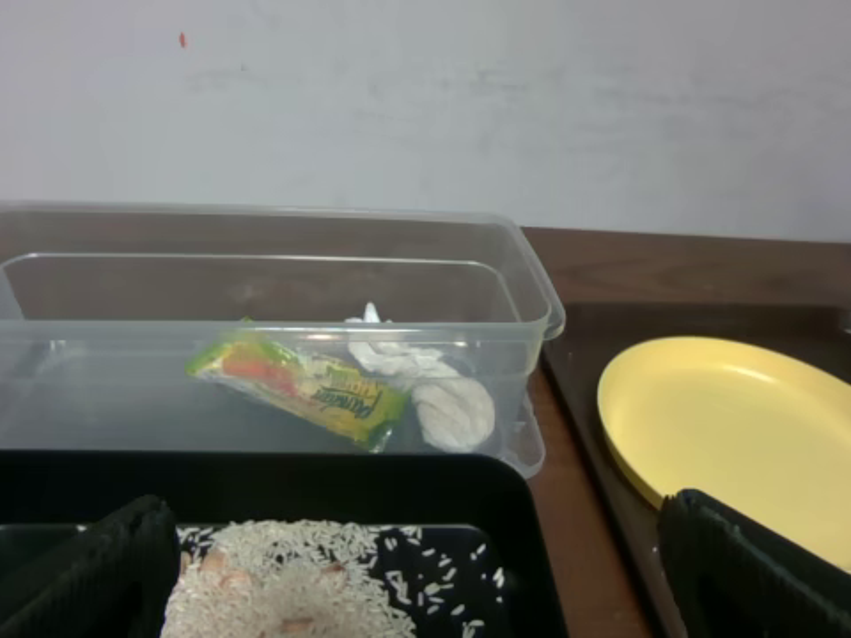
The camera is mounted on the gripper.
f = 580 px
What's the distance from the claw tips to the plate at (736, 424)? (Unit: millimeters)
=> 333 mm.
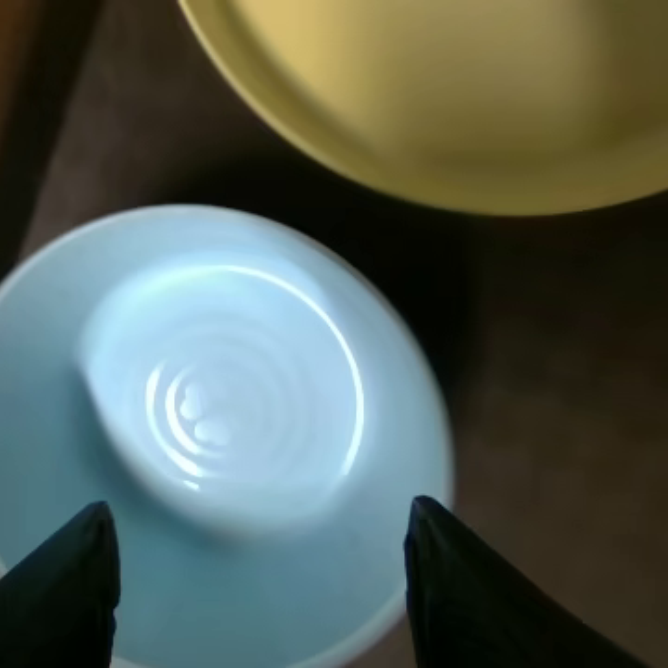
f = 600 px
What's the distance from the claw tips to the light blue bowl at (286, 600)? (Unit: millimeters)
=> 69 mm.
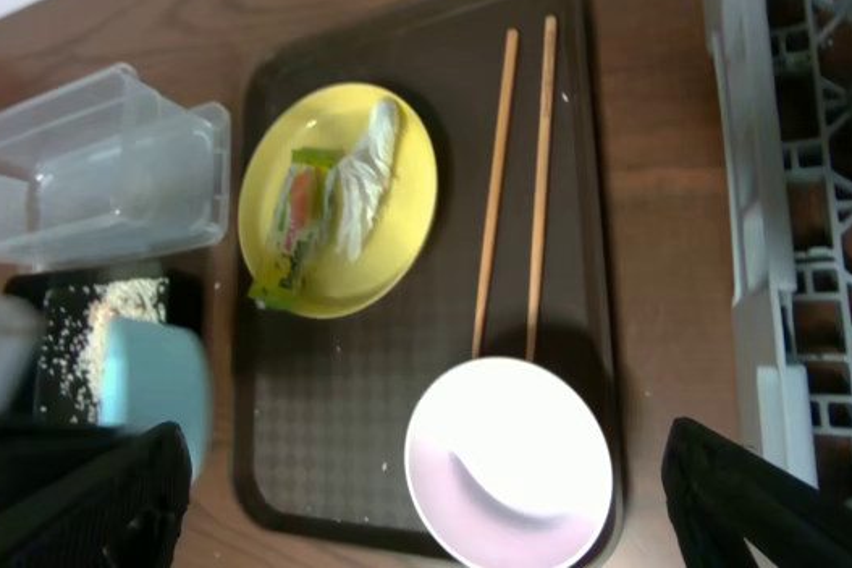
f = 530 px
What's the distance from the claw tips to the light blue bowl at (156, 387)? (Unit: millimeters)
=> 243 mm.
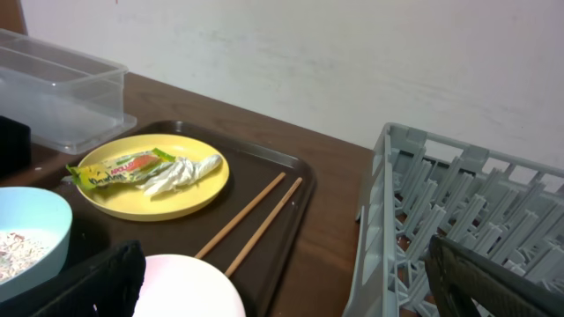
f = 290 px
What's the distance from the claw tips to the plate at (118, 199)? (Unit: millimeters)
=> 306 mm.
